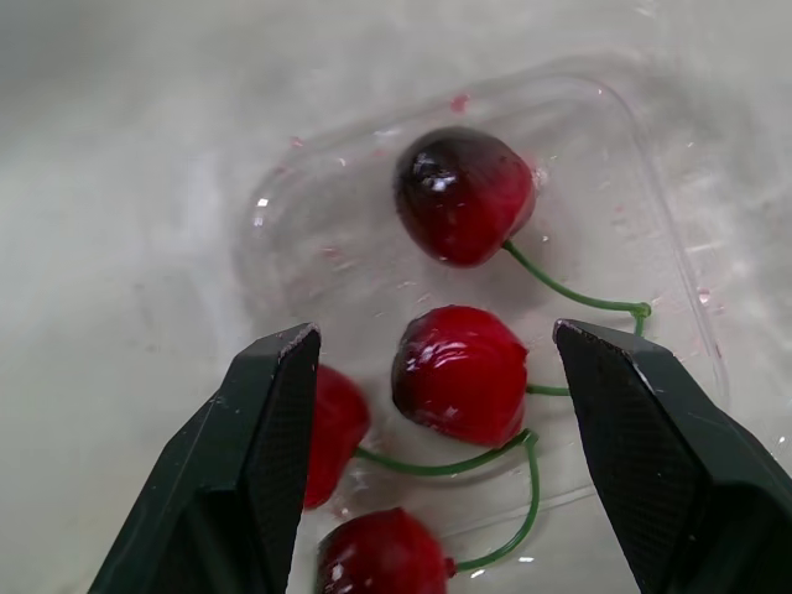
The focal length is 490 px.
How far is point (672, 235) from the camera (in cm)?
11.8
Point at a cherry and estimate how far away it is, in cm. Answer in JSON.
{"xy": [460, 375], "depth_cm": 9.6}
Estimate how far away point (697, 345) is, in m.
0.115
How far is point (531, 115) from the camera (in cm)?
12.5
